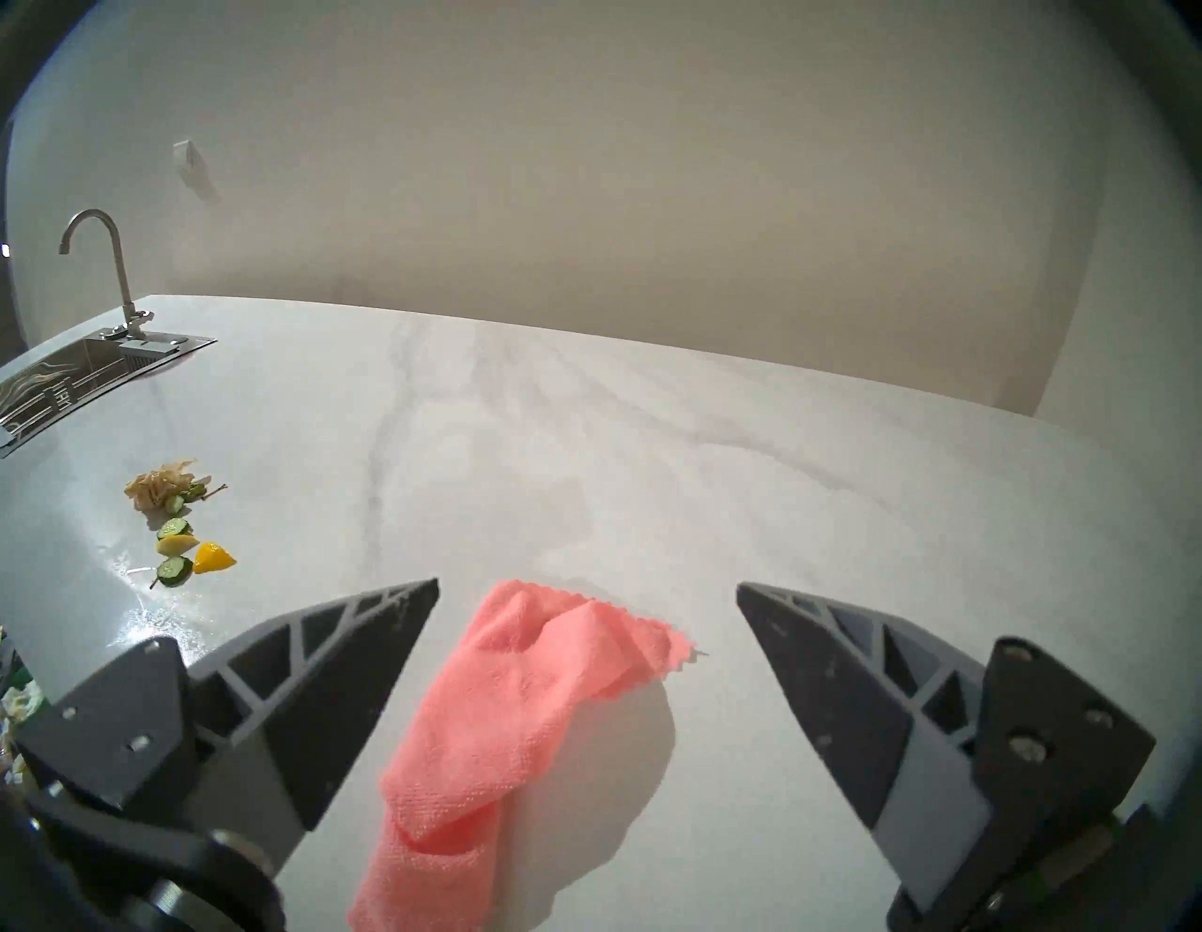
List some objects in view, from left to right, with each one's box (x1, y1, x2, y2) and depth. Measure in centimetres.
- brown vegetable scrap: [124, 460, 211, 513], 36.2 cm
- yellow lemon slice: [156, 534, 200, 557], 33.0 cm
- green cucumber slice: [156, 556, 193, 586], 30.7 cm
- yellow lemon slice: [193, 542, 237, 574], 32.8 cm
- pink cloth: [347, 581, 692, 932], 22.3 cm

